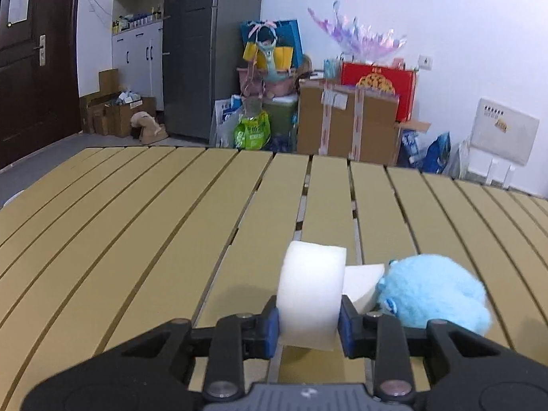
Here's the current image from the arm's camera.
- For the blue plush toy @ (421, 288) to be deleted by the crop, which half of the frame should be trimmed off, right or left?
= right
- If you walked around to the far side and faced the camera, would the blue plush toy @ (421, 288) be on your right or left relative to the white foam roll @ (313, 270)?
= left
